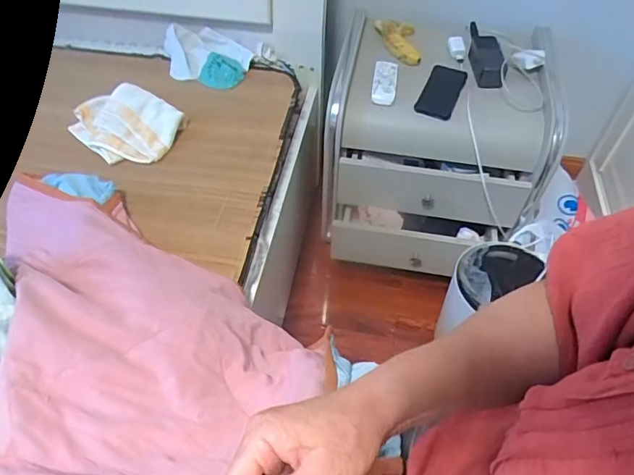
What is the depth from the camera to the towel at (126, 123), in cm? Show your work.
Edge pixels: (80, 103), (166, 152)
True size across the line of sight ~ 21.0 cm
Size in pixels = sqrt((166 - 80)**2 + (152 - 103)**2) = 99 px
Focal length ~ 480 px
Depth = focal length * true size / size in pixels = 480 * 21.0 / 99 = 101.8 cm
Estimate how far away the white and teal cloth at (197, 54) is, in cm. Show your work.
Edge pixels: (163, 43), (251, 62)
True size across the line of sight ~ 21.8 cm
Size in pixels = sqrt((251 - 163)**2 + (62 - 43)**2) = 90 px
Depth = focal length * true size / size in pixels = 480 * 21.8 / 90 = 116.3 cm
